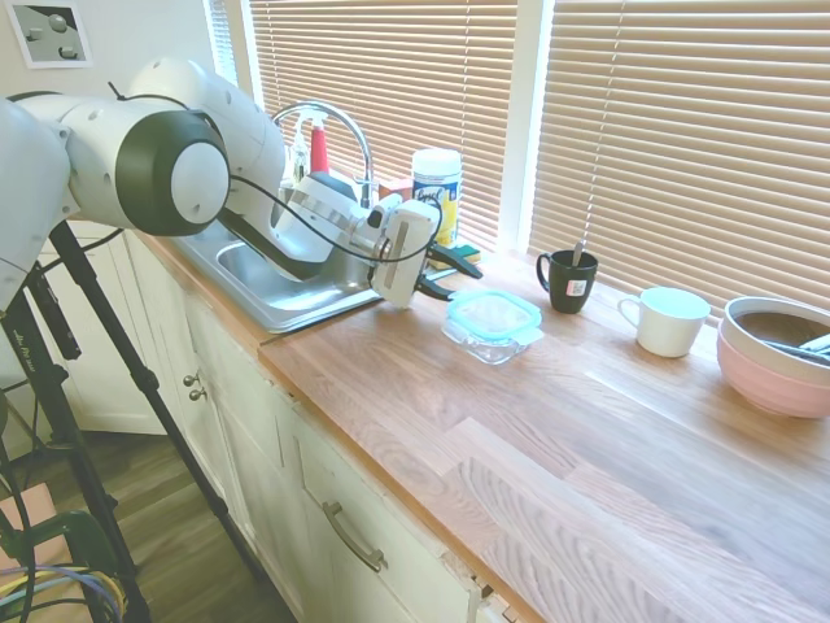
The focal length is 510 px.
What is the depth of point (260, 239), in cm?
70.8
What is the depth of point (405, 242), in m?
0.85
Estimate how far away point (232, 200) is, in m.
0.63
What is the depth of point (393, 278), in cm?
90.1
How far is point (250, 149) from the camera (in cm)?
59.6
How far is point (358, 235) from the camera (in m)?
0.86
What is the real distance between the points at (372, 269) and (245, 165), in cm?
36.3
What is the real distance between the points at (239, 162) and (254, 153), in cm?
2.4
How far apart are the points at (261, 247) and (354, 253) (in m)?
0.20
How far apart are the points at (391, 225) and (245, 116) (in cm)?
31.0
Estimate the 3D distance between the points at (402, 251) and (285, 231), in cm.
19.5
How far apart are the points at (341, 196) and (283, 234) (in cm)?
10.8
